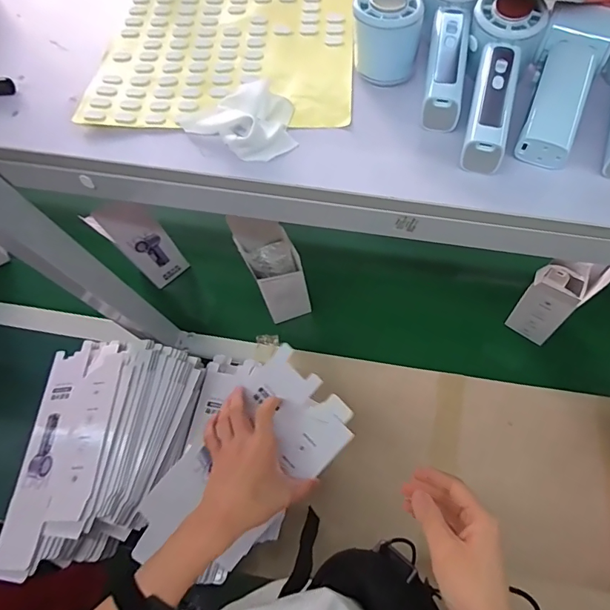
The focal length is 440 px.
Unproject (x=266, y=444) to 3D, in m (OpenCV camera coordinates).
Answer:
(-0.037, 0.153, 0.507)

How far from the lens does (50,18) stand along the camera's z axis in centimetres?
48.7

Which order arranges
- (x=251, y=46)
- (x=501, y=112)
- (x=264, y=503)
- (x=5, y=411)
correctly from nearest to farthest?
(x=501, y=112) → (x=251, y=46) → (x=264, y=503) → (x=5, y=411)

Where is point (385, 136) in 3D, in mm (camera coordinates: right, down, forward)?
(72, -147, 375)

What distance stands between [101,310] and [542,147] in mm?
719

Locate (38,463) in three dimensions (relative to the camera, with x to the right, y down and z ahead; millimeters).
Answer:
(-367, 222, 700)

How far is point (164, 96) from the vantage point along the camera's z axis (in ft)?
1.376

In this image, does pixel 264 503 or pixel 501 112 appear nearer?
pixel 501 112

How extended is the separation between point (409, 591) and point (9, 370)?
758mm

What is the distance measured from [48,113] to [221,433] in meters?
0.363

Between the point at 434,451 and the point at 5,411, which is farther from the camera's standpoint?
the point at 5,411

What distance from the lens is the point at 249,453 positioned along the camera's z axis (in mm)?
501

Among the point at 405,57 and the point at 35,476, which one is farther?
the point at 35,476

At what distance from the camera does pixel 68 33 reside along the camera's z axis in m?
0.473

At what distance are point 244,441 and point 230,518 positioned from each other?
0.253 feet

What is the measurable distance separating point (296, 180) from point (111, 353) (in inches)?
19.26

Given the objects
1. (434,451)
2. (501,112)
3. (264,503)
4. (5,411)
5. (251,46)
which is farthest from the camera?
(5,411)

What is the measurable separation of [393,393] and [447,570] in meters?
0.386

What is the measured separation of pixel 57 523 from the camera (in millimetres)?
647

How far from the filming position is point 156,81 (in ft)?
1.406

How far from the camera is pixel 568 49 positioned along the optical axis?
0.332m

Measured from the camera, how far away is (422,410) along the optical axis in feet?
2.325

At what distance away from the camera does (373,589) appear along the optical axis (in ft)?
1.563
